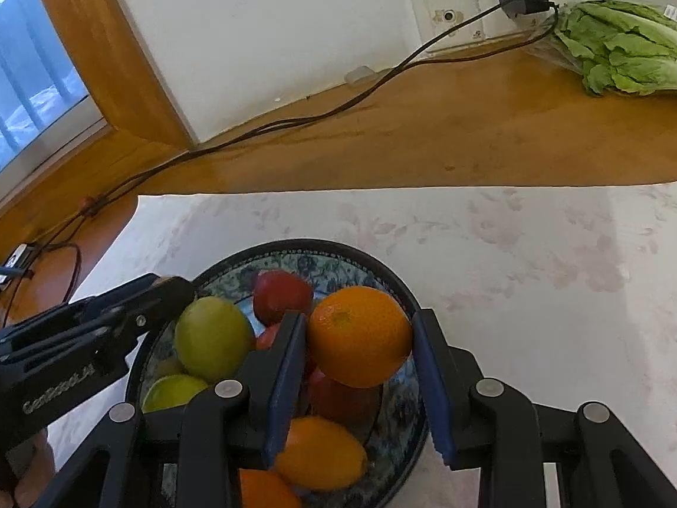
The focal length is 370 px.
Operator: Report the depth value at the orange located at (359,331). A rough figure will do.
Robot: Approx. 11 cm
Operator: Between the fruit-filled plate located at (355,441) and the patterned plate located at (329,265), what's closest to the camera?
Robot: The fruit-filled plate
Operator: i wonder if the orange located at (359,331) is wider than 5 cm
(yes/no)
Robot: No
